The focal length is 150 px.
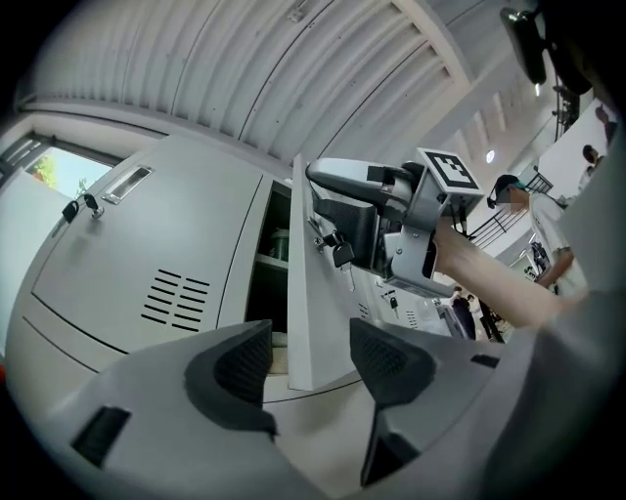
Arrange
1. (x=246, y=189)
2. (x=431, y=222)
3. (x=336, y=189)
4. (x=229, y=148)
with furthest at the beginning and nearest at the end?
1. (x=229, y=148)
2. (x=246, y=189)
3. (x=336, y=189)
4. (x=431, y=222)

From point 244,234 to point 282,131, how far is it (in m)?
1.29

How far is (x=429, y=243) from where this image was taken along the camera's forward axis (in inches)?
4.65

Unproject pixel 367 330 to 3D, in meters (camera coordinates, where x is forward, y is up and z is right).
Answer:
(0.073, -0.044, 0.029)

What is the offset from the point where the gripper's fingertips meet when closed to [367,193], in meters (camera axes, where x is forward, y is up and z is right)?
(0.018, 0.105, 0.042)

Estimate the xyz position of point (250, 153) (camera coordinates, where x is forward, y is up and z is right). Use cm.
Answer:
(103.7, 79.1, -51.5)

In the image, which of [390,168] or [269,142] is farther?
[269,142]

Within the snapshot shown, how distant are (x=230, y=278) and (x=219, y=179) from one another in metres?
0.21

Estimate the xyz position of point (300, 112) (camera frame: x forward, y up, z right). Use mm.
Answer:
(939, 1111, -104)

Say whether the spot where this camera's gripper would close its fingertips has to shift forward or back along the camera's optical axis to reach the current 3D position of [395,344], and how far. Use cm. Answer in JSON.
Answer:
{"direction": "back", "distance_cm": 5.7}

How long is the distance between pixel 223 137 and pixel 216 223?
51.65 inches

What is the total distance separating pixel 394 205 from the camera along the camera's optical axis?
12.8 centimetres

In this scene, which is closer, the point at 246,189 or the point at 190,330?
the point at 190,330

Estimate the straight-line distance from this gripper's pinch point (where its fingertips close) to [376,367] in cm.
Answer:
5.4

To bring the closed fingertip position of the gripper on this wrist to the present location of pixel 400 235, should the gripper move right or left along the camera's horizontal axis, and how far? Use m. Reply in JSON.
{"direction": "right", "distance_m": 0.069}

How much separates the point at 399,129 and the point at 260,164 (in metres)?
1.31

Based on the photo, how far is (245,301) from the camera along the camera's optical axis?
0.17 meters

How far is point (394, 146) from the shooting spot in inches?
43.98

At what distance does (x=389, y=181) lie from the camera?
0.13 m

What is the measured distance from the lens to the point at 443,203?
98 mm

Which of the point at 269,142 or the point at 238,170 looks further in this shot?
the point at 269,142

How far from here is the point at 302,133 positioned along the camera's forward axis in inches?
42.33

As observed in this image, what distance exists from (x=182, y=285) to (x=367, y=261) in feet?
0.72

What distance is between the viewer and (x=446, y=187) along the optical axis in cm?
9.7

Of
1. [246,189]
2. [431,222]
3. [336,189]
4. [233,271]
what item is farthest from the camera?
[246,189]

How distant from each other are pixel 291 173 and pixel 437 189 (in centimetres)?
134.3

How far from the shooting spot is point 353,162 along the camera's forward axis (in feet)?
0.41
